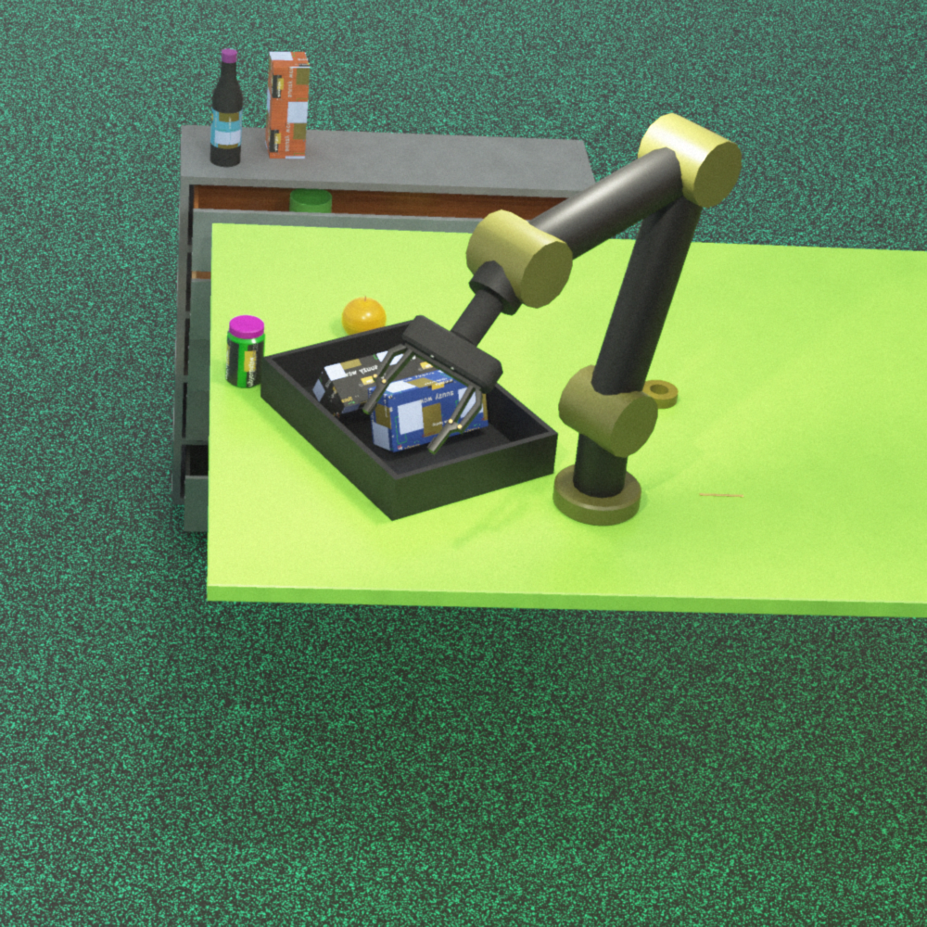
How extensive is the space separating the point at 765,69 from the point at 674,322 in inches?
129.73

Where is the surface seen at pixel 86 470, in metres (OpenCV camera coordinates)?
(-0.803, 0.015, 5.487)

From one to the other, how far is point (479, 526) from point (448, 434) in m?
0.38

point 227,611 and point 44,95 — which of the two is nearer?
point 227,611

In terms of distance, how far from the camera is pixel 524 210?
5240 millimetres

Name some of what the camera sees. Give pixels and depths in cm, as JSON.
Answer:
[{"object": "box", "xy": [419, 411], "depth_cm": 402.0}, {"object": "jar", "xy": [245, 351], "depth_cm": 412.9}]

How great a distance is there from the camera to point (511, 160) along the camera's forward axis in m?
5.18

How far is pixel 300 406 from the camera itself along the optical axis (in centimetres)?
404.5

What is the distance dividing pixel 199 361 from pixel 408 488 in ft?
4.53

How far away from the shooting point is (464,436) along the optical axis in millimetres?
4102

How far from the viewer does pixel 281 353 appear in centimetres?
412.9

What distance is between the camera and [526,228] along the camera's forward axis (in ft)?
11.80

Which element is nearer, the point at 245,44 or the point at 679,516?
the point at 679,516

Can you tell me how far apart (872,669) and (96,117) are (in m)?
2.90

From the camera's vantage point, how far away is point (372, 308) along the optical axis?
4.30 metres

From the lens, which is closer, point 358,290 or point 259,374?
point 259,374

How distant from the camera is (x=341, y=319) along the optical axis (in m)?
4.32

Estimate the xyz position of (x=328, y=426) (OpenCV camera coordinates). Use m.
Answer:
(-0.209, -0.057, 3.983)
